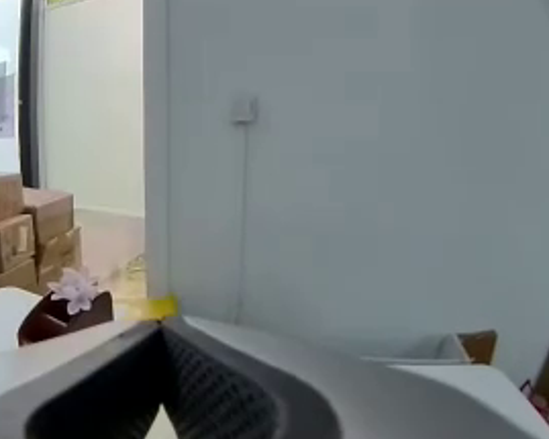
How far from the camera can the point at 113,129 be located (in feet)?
4.40

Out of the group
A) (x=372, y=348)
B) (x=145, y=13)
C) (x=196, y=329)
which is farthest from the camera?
(x=372, y=348)

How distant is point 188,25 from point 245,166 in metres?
0.55

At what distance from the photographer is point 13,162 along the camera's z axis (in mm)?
1395

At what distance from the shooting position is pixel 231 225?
1091 mm

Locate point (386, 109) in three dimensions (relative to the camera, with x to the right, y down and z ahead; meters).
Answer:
(0.366, -0.329, 0.974)

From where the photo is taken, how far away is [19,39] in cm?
116.5

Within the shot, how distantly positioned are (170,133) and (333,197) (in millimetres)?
597

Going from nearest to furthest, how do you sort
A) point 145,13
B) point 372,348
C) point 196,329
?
point 196,329, point 145,13, point 372,348

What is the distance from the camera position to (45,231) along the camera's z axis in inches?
41.57

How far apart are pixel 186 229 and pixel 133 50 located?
3.077ft

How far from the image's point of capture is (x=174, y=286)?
3.817 ft

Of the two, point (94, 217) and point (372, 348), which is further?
point (94, 217)

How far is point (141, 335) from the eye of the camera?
96 millimetres

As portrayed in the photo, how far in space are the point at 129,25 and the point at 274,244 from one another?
124.2cm

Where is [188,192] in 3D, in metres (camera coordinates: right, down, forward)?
(-0.298, -0.091, 1.072)

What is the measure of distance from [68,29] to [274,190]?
144.8 centimetres

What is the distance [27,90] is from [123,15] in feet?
2.37

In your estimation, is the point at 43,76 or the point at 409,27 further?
the point at 43,76

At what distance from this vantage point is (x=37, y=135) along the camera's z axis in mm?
1349

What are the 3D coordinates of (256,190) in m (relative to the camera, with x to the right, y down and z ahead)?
(-0.059, -0.095, 1.057)

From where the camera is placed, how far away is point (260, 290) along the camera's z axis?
113.9cm

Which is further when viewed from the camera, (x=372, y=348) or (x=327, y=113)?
(x=372, y=348)
